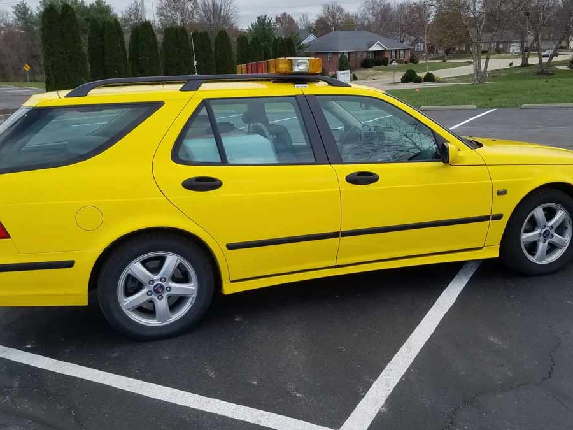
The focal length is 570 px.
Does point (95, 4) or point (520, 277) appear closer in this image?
point (520, 277)

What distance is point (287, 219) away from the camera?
12.6 feet

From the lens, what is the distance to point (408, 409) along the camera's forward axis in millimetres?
2986

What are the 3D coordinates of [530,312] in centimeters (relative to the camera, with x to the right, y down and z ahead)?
(175, 70, 404)

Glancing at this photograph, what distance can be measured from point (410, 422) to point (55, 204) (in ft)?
7.83

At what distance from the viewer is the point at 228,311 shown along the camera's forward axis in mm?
4304

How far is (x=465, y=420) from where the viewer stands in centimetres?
287

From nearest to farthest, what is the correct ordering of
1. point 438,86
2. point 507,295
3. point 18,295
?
point 18,295, point 507,295, point 438,86

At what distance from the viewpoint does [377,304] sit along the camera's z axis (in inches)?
169

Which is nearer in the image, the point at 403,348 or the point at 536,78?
the point at 403,348

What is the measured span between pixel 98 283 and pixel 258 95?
5.51 ft

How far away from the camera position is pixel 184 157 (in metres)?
3.73

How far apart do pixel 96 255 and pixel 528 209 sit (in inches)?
128

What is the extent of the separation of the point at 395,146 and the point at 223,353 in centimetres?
195

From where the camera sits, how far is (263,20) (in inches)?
2716

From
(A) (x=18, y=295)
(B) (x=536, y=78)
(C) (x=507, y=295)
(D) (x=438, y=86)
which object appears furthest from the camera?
(B) (x=536, y=78)

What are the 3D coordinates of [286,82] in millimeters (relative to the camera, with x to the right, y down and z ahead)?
(-1, -990, 4248)

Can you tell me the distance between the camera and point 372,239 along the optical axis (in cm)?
409

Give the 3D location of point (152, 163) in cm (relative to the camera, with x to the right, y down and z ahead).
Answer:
(-85, -33, 365)

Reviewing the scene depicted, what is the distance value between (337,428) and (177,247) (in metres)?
1.54

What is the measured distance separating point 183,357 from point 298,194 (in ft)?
4.25

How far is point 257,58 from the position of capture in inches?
1393

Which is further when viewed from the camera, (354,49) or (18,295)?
(354,49)
